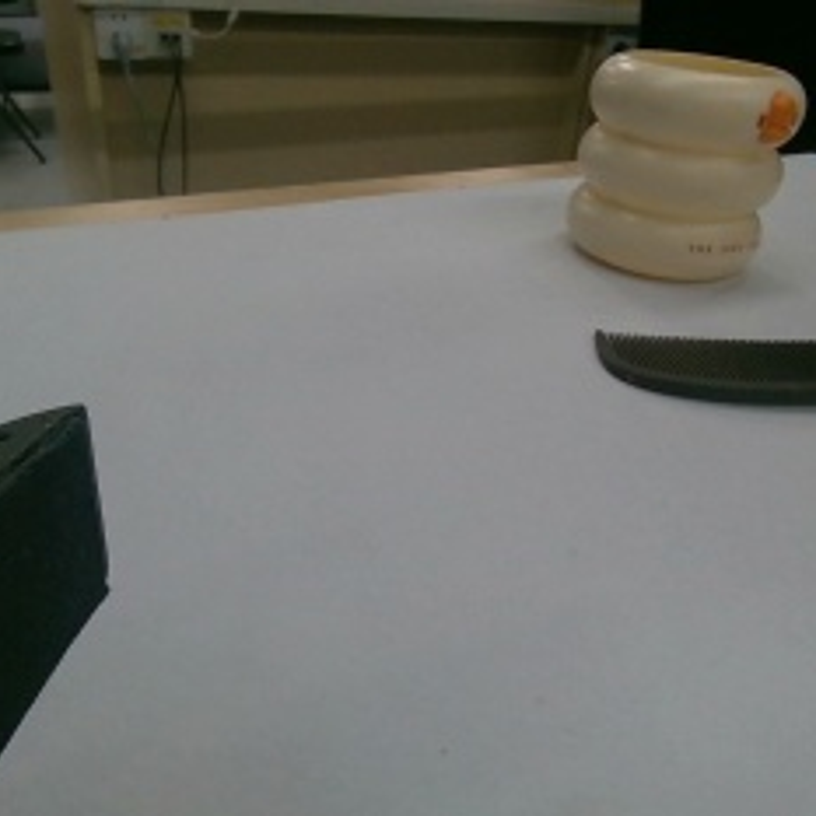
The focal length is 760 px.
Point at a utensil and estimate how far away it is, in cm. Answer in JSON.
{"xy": [709, 369], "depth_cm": 29.9}
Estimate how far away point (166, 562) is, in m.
0.197
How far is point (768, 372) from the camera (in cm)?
29.9
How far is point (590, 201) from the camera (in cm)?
39.9
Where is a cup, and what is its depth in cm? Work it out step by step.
Pixel: (698, 113)
Opposite edges: (579, 147), (779, 184)
Span in pixels = √((779 - 579)² + (184 - 147)²) = 203 px
Real span ≈ 9.9 cm
Distance from the camera = focal length · real span / span in pixels = 760 · 9.9 / 203 = 37.1 cm
